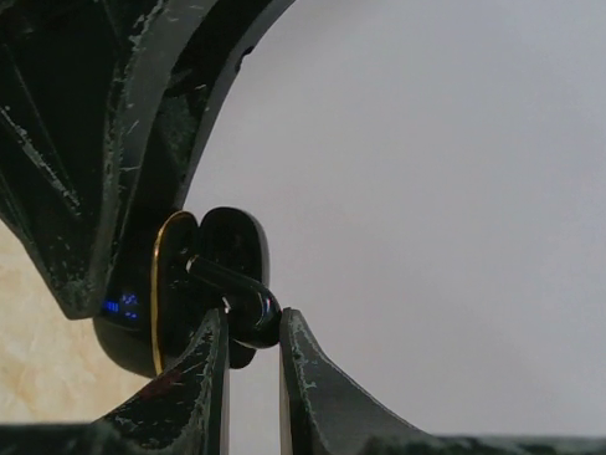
Between the spot at column 365, row 270 and the spot at column 170, row 387, what's closest to the camera? -> The spot at column 170, row 387
Between the spot at column 144, row 364 and the spot at column 513, row 410, what's closest to the camera? -> The spot at column 144, row 364
Between the spot at column 547, row 361 and the spot at column 34, row 342, what's closest to the camera? -> The spot at column 34, row 342
What's the depth of the spot at column 6, row 395 in this frame? A rough figure will do. -> 45 centimeters
Find the distance between the spot at column 365, row 270 and the spot at column 6, row 395. A rough figure will do. -> 40 centimeters
